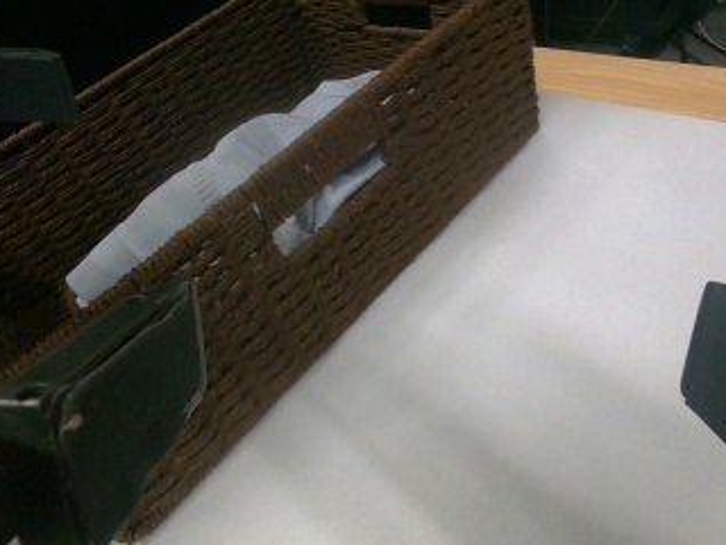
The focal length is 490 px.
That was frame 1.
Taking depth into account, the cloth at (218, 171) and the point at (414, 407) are 19.8 centimeters apart.
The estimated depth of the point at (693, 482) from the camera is 19.2 centimeters.
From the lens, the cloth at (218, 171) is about 33.1 centimeters away.
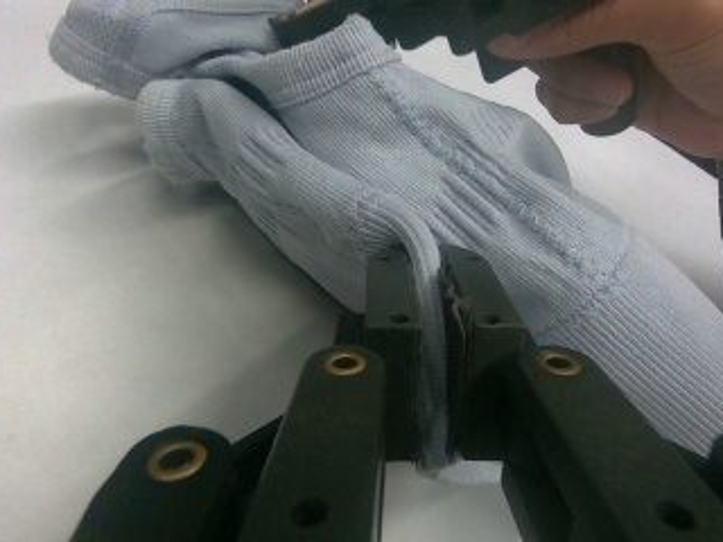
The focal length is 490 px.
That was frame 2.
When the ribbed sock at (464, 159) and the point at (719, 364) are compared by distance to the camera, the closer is the point at (719, 364).
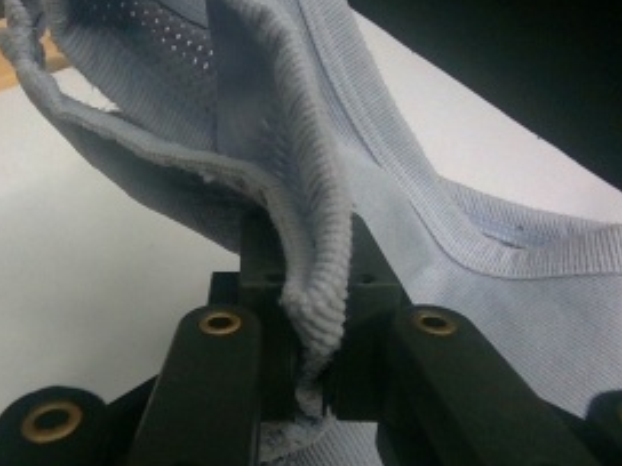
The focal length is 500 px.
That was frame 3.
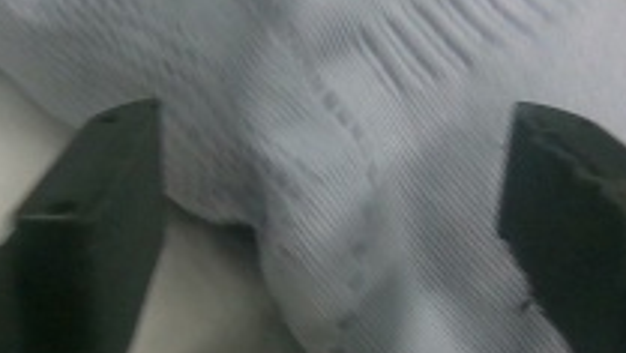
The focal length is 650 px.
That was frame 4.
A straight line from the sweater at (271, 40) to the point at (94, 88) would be 3.8 centimeters long.
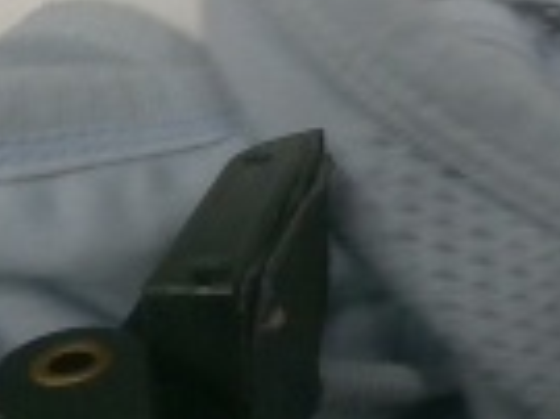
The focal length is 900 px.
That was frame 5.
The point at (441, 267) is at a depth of 10.8 centimeters.
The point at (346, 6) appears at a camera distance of 11.3 centimeters.
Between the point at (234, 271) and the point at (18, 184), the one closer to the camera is the point at (234, 271).
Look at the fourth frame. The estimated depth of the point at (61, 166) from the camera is 7.8 centimeters.
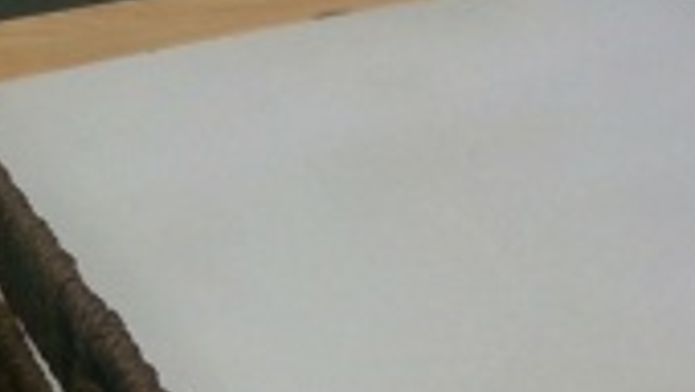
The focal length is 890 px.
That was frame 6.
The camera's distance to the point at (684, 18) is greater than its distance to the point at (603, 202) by 19.2 centimeters.
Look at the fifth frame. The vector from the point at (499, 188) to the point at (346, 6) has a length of 3.0 centimeters.
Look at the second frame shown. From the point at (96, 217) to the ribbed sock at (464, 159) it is 14.3 centimeters.
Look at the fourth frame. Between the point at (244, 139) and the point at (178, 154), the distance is 1.3 centimeters.
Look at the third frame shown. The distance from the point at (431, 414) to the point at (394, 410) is 1.4 centimeters.
